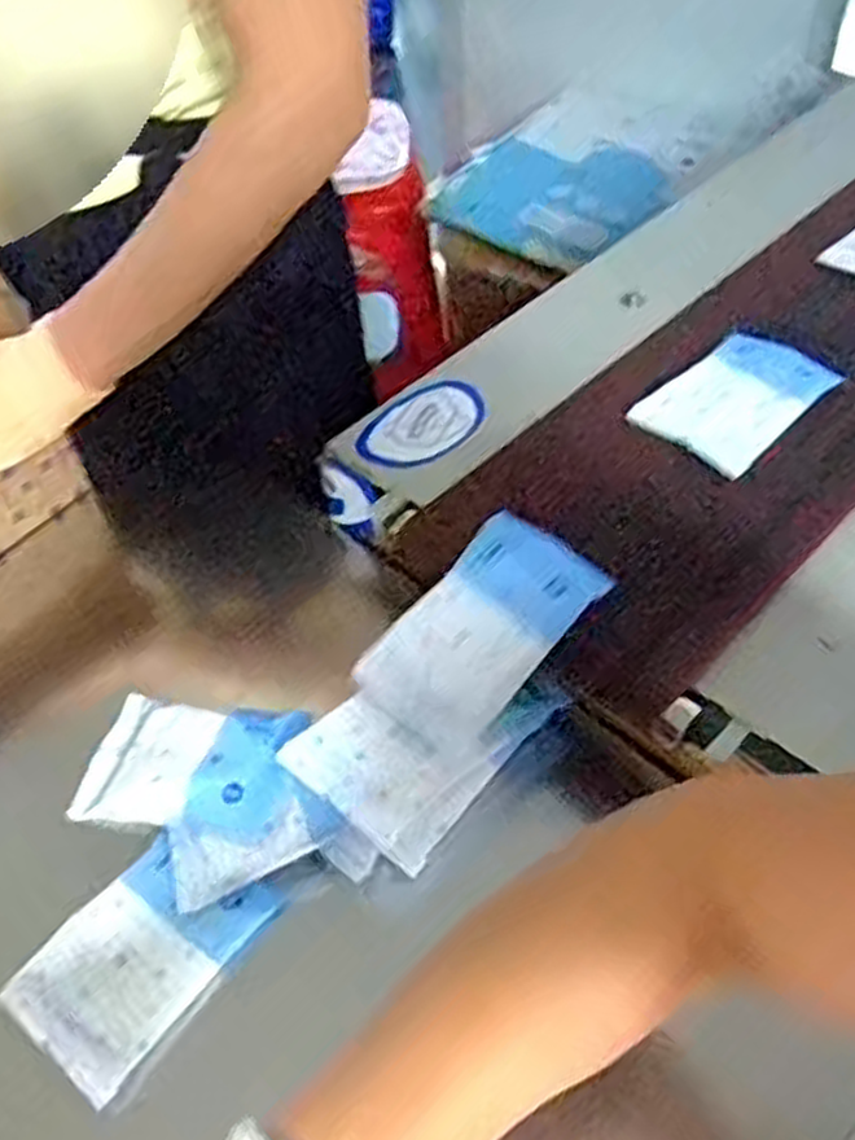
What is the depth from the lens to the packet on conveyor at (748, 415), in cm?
68.6
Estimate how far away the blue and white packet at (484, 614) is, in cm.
56.7
